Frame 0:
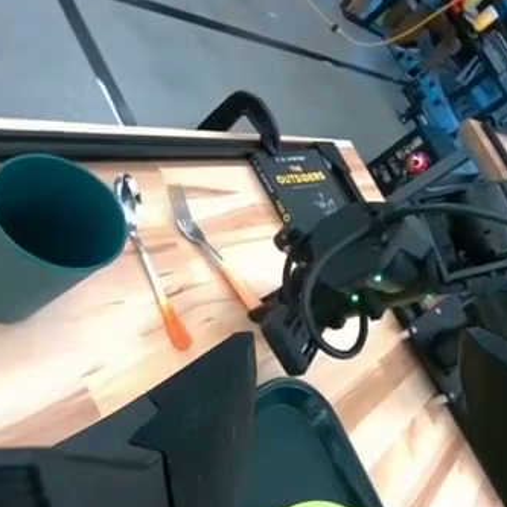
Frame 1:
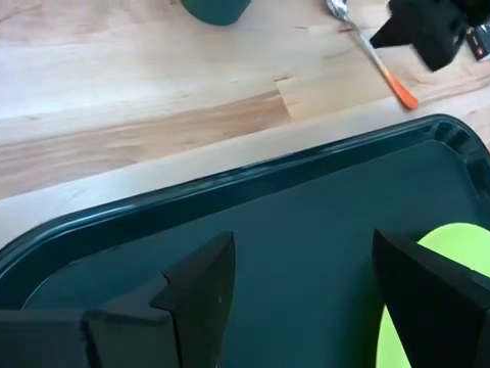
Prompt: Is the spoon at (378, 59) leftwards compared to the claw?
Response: no

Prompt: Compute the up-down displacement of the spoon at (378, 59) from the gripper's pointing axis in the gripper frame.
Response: 0.063 meters up

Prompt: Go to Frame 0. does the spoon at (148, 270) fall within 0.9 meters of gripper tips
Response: yes

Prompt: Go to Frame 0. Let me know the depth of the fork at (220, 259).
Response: around 0.527 meters

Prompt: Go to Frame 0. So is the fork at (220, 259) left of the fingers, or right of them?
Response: left

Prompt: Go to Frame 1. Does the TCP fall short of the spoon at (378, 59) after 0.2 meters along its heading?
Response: yes

